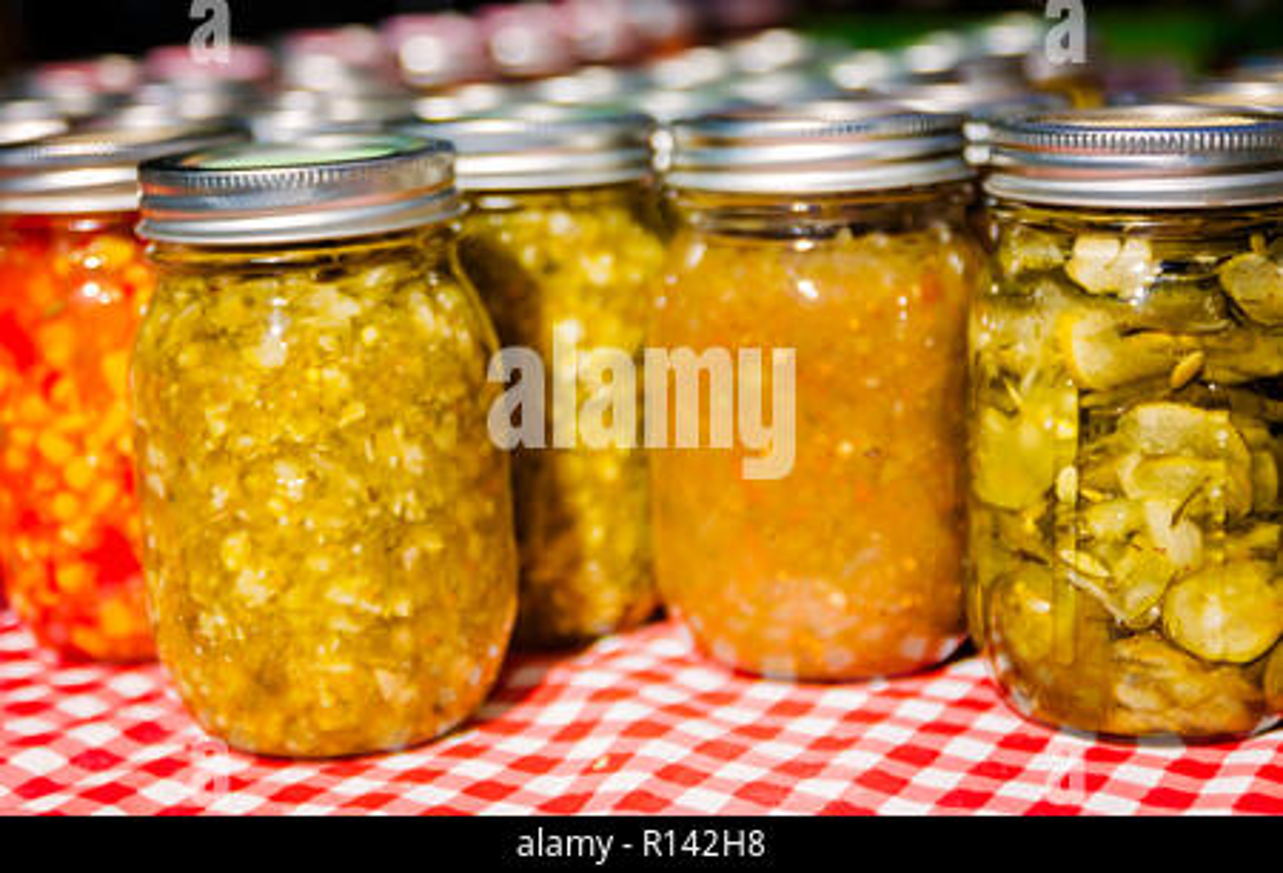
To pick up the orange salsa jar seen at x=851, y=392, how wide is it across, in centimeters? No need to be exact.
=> 7 centimeters
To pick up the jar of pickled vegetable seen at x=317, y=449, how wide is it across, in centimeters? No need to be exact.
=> 8 centimeters
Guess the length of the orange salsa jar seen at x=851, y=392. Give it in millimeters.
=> 132 millimeters
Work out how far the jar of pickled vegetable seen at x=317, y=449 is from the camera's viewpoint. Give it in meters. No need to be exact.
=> 0.49 meters
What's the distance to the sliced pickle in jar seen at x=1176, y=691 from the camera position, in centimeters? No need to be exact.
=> 49 centimeters
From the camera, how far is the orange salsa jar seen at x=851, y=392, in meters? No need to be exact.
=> 0.52 meters
